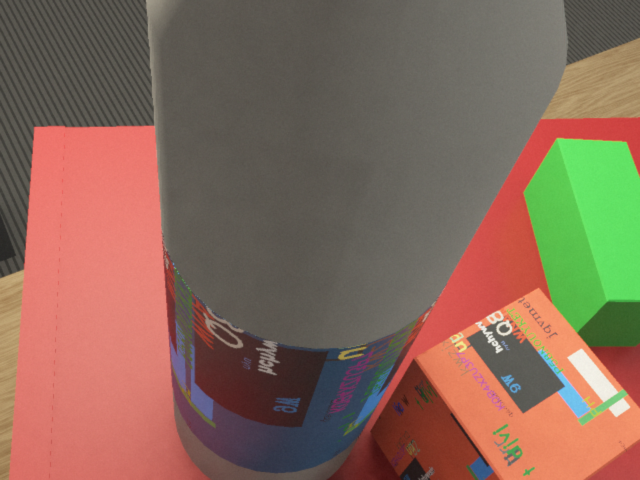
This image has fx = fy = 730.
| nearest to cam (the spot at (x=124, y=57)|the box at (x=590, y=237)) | box at (x=590, y=237) |
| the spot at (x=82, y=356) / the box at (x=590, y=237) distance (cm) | 25.2 |
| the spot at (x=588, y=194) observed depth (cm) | 37.7 |
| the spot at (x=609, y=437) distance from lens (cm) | 26.7 |
